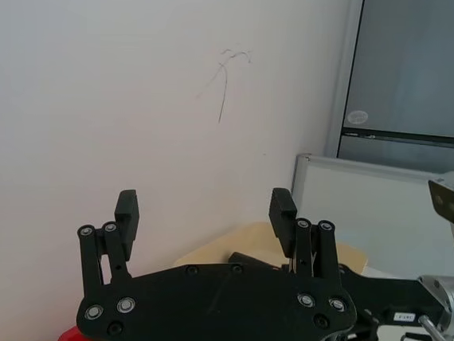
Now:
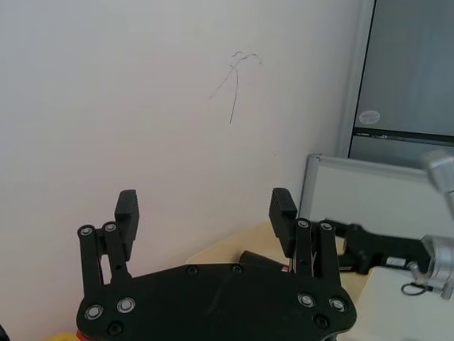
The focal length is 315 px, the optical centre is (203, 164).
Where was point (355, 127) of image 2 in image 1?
[344, 127]
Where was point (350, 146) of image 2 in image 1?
[338, 145]
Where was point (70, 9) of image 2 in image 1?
[51, 0]
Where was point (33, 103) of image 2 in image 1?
[11, 99]
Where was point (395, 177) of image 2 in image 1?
[383, 176]
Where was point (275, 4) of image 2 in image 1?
[265, 2]
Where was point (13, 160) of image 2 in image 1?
out of view
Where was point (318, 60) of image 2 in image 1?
[308, 59]
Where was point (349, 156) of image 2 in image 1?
[338, 156]
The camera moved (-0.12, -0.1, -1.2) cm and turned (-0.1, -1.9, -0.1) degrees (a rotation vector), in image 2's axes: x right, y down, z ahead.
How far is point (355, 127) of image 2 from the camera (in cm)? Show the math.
Match in image 1: (344, 127)
Lens distortion: small
With the camera's turn undone = (344, 127) rotated by (0.1, 1.9, 0.1) degrees = (357, 126)
Shift in x = 357 − 355 = 2 px, too small to triangulate
Estimated depth ≈ 119.4 cm
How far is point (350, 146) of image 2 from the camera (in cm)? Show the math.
Match in image 1: (338, 145)
Lens distortion: small
With the camera's turn undone = (338, 145) rotated by (0.1, 1.9, 0.1) degrees = (351, 144)
Shift in y = 144 − 146 = -2 px, too small to triangulate
Estimated depth ≈ 121.4 cm
